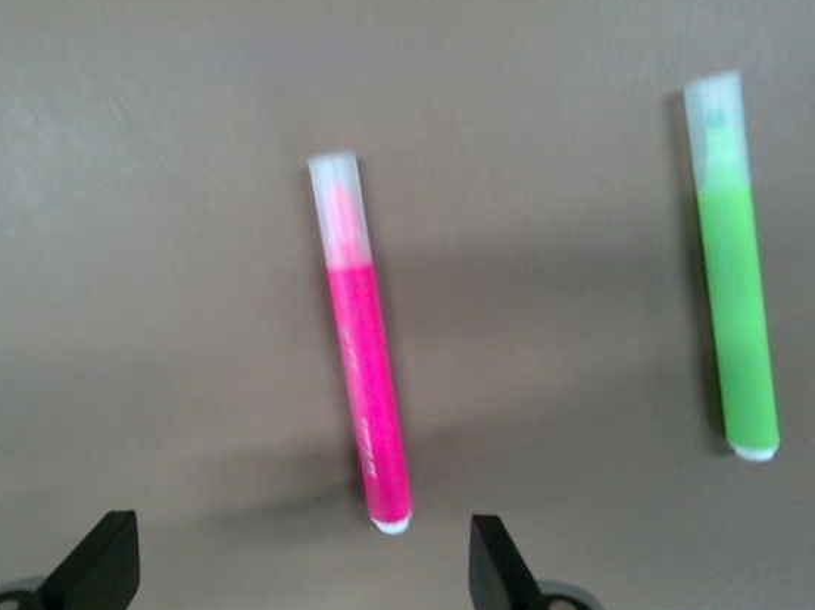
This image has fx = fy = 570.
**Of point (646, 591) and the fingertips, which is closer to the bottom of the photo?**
Point (646, 591).

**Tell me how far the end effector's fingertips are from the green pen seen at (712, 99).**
Approximately 18.5 cm.

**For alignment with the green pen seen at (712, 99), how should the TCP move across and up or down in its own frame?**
12.9 cm right, then 12.9 cm up.

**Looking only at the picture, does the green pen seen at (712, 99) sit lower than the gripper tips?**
No.

